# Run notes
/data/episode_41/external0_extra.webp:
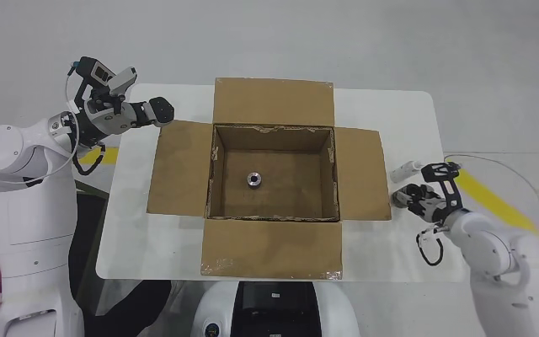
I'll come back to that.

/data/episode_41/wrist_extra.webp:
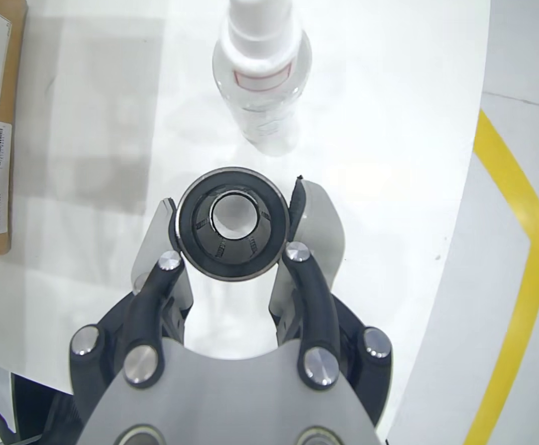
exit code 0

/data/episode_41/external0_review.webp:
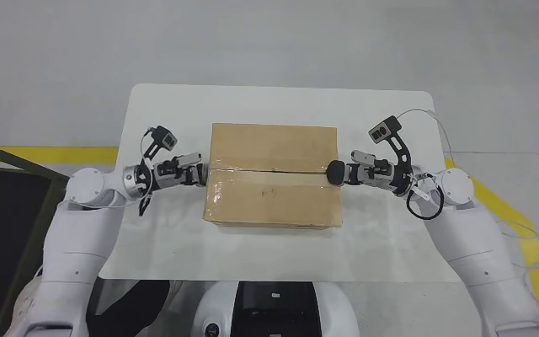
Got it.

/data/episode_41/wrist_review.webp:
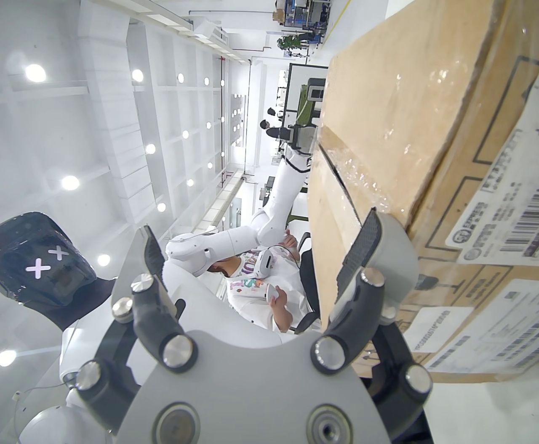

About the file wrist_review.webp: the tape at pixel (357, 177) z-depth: 136 millimetres
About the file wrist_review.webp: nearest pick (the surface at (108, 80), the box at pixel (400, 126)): the box at pixel (400, 126)
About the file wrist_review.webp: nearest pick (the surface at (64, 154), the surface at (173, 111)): the surface at (64, 154)
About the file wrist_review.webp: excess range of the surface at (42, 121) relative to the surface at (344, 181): 2546 millimetres
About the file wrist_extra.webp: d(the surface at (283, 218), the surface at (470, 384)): 1214 millimetres
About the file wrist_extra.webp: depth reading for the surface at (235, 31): 59 millimetres
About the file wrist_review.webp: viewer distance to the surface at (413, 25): 76 millimetres
